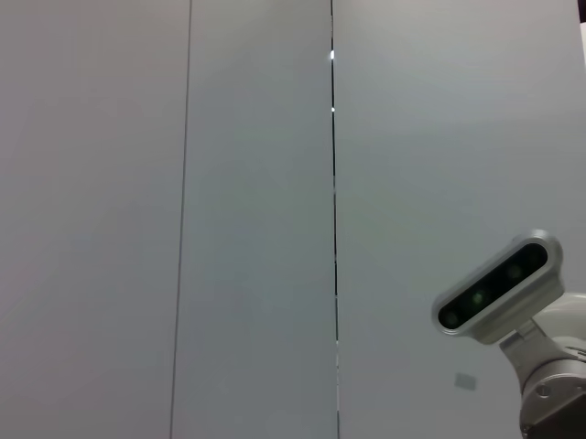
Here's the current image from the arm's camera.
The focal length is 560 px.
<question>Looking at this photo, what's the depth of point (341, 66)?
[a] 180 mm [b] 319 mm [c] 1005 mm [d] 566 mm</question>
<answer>c</answer>
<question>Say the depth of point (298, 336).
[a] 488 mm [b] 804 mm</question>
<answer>b</answer>
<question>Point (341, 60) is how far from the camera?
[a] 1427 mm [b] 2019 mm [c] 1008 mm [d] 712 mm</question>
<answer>c</answer>
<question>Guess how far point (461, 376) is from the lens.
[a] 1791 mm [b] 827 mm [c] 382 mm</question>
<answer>b</answer>
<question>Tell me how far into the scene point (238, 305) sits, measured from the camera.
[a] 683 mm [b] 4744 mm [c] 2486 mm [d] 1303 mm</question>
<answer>a</answer>
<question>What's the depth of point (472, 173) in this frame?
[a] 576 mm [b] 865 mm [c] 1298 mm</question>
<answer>b</answer>
